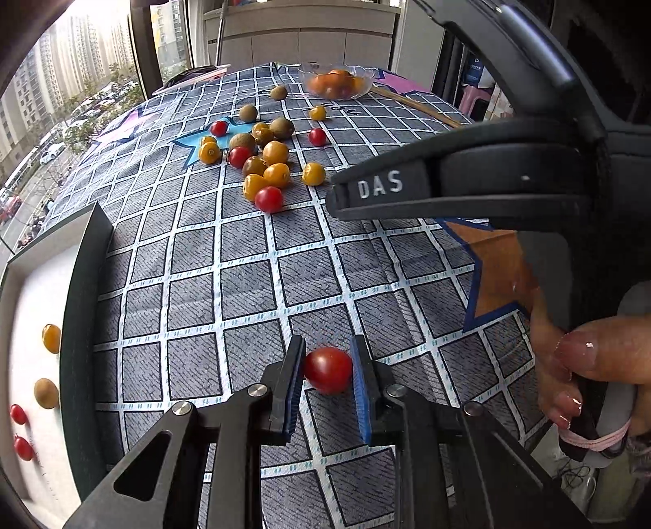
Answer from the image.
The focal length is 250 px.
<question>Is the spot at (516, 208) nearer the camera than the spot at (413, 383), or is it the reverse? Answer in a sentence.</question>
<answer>Of the two, the spot at (516, 208) and the spot at (413, 383), the one nearest the camera is the spot at (516, 208).</answer>
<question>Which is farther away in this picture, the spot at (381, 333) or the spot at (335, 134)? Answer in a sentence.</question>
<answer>Of the spot at (381, 333) and the spot at (335, 134), the more remote from the camera is the spot at (335, 134).</answer>
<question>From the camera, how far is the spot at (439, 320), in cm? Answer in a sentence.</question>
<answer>From the look of it, the spot at (439, 320) is 14.1 cm from the camera.</answer>
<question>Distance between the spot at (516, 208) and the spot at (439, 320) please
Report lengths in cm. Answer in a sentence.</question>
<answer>The actual distance between the spot at (516, 208) and the spot at (439, 320) is close to 11.7 cm.</answer>
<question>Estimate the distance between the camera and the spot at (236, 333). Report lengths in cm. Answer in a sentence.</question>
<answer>The camera is separated from the spot at (236, 333) by 13.4 cm.</answer>
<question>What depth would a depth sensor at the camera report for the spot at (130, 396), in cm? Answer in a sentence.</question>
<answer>The distance between the camera and the spot at (130, 396) comes out to 10.5 cm.</answer>
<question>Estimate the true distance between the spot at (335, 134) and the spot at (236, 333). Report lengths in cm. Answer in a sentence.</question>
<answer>The segment joining the spot at (335, 134) and the spot at (236, 333) has a length of 23.8 cm.</answer>
